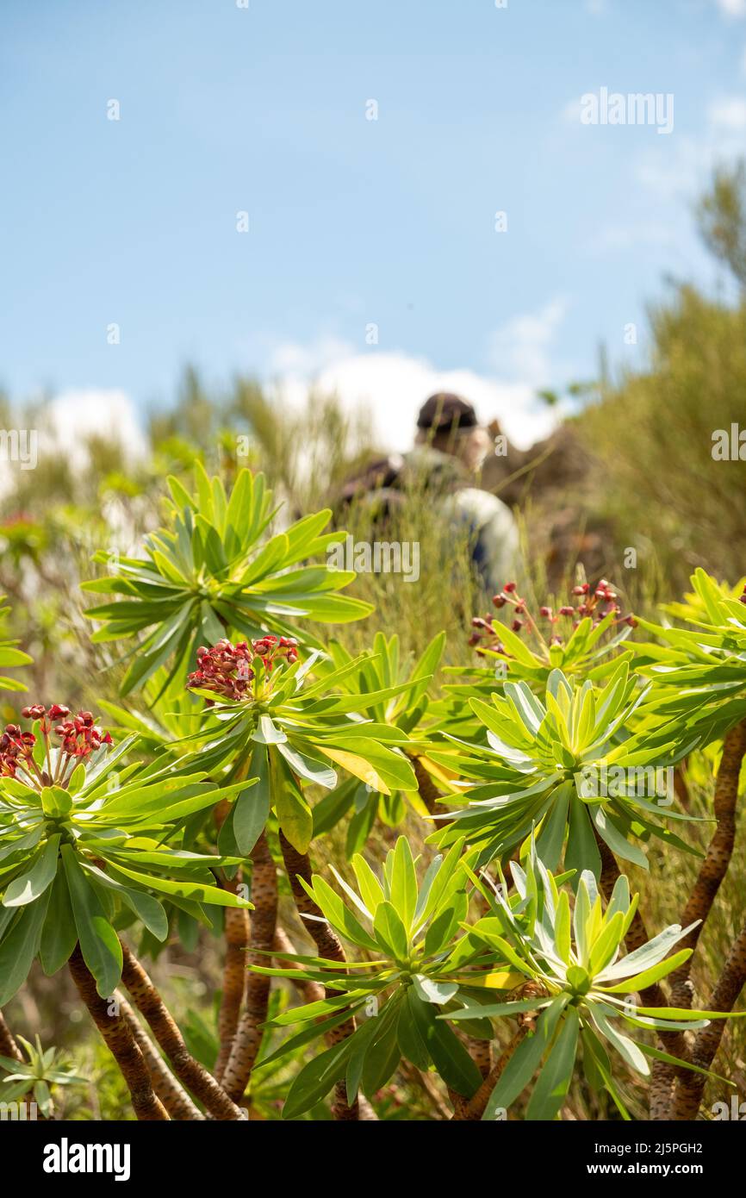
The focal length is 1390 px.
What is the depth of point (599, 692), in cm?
104.7
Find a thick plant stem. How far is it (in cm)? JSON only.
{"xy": [326, 951], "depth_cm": 110.8}
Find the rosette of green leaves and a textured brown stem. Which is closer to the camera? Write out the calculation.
Rosette of green leaves: at (575, 988), depth ~ 90.8 cm
Textured brown stem: at (230, 962), depth ~ 132.3 cm
Depths: 90.8 < 132.3
Answer: rosette of green leaves
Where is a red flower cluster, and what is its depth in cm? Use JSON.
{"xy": [587, 607], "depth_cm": 122.2}
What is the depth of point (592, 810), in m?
1.04
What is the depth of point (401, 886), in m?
0.98
